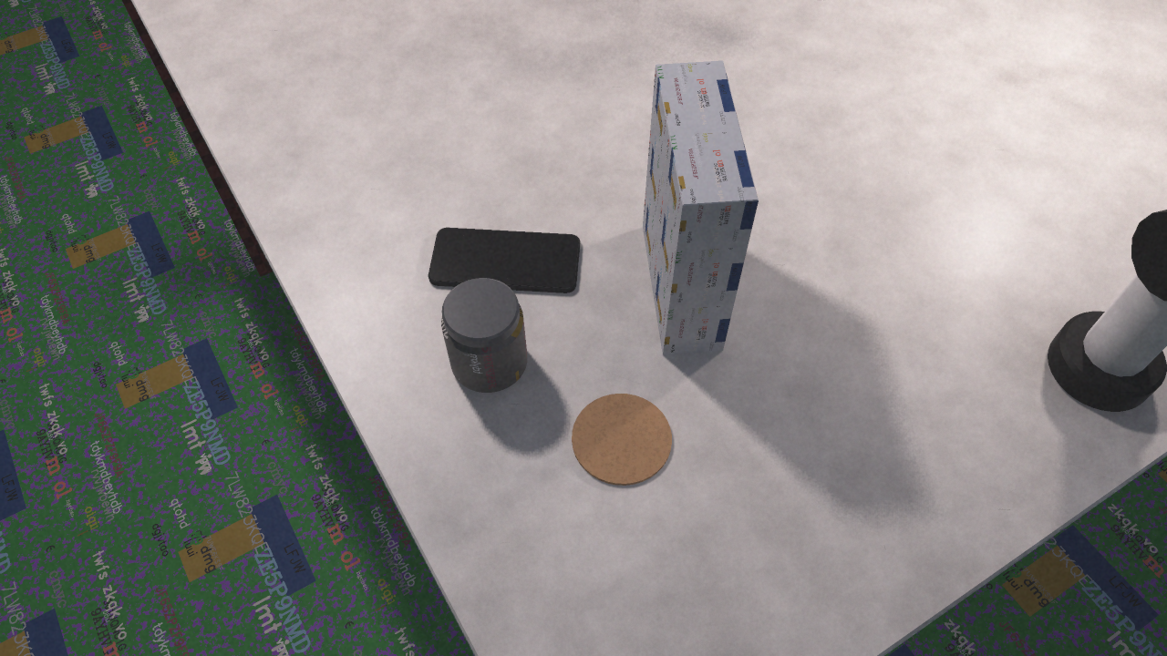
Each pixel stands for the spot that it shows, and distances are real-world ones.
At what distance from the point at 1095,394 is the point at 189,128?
1.405 meters

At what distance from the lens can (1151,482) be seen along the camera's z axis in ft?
5.357

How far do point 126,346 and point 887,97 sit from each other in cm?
148.9

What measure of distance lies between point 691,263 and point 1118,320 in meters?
0.388

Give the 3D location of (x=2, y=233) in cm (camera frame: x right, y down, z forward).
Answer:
(-125.7, -20.4, 196.0)

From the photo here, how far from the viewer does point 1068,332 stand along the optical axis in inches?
34.37

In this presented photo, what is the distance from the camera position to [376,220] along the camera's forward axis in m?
0.998

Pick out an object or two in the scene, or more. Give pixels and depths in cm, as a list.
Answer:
- box (696, 205): 71.5 cm
- phone (506, 259): 95.8 cm

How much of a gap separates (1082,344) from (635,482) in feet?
1.472

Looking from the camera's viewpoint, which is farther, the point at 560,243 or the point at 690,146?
the point at 560,243

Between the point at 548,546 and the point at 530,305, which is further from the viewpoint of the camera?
the point at 530,305

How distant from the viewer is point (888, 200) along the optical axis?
3.320 feet

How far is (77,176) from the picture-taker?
2052mm

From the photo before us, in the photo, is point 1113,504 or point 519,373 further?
point 1113,504

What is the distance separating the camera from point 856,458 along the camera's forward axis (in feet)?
2.750

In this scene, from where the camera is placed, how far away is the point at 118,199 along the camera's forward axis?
2012 millimetres

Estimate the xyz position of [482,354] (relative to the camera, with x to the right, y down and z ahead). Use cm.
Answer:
(-9.0, 2.4, 81.3)

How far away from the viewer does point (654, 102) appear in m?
0.831
